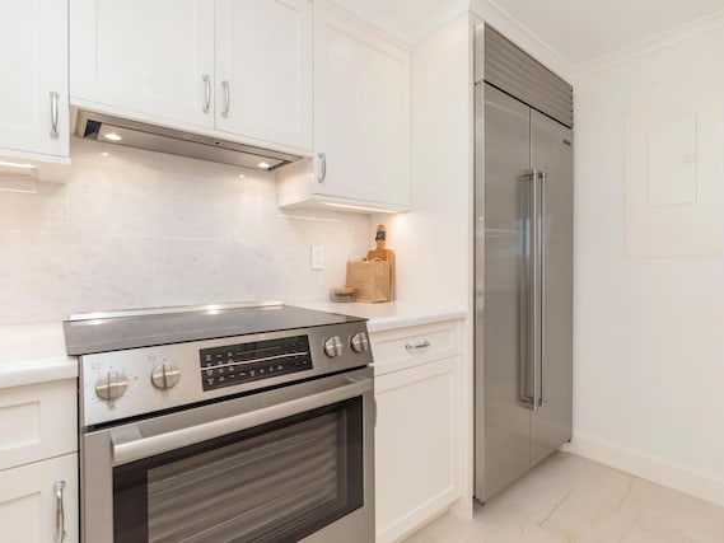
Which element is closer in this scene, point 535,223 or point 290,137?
point 290,137

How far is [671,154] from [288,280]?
206 cm

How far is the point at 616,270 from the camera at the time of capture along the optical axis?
2.25 m

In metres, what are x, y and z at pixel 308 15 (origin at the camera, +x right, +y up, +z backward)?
(-0.21, 1.03, -1.61)

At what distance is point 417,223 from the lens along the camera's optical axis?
1.99m

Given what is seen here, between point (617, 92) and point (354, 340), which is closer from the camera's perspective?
point (354, 340)

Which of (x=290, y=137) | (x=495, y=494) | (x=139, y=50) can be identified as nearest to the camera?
(x=139, y=50)

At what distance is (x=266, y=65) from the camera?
1499 mm

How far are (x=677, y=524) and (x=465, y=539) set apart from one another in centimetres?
97

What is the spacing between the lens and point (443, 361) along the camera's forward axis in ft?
5.60

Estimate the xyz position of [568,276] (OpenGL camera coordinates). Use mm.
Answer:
(1222, -30, -2351)

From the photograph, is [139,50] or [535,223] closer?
[139,50]

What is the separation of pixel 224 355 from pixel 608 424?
2.27 metres

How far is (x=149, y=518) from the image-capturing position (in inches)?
36.7

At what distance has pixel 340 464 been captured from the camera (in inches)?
51.6

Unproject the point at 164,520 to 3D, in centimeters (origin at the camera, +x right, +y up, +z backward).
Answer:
(-47, -60, -96)

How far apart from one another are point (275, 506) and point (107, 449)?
19.9 inches

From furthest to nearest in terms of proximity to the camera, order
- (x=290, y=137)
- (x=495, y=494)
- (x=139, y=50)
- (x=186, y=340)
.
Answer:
(x=495, y=494) → (x=290, y=137) → (x=139, y=50) → (x=186, y=340)

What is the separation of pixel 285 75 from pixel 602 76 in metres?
1.89

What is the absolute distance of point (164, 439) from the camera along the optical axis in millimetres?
888

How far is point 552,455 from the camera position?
7.86 ft

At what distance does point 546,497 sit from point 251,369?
173cm

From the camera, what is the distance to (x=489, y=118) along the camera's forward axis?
178cm
